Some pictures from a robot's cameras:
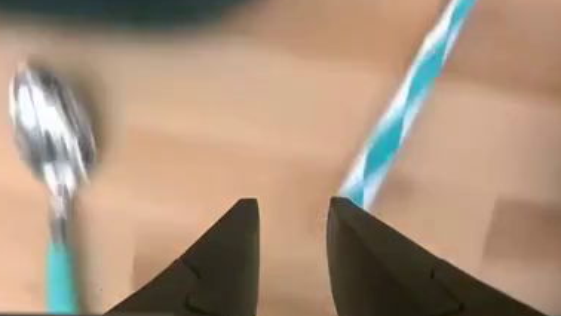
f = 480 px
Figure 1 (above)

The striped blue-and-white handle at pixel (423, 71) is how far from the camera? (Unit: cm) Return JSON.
{"value_cm": 20.9}

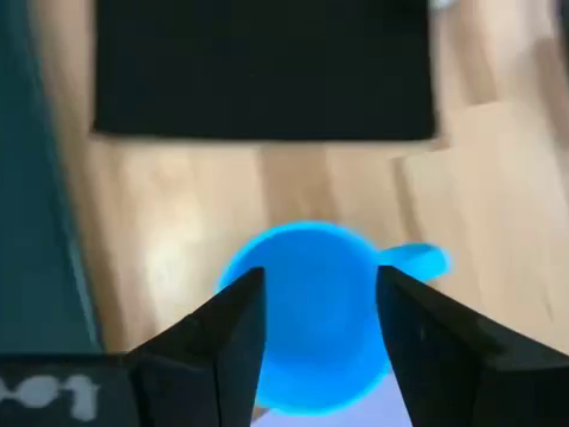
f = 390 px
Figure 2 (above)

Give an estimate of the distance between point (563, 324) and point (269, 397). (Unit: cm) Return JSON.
{"value_cm": 21.8}

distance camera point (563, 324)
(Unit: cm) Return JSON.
{"value_cm": 25.5}

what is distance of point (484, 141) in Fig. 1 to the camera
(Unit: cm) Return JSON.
{"value_cm": 21.7}

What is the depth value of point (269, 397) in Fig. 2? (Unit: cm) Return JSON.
{"value_cm": 16.2}

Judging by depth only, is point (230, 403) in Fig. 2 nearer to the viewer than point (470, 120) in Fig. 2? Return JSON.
{"value": true}

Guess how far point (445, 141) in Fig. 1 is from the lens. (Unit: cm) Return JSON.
{"value_cm": 21.7}

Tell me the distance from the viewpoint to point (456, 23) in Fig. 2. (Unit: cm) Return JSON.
{"value_cm": 25.9}

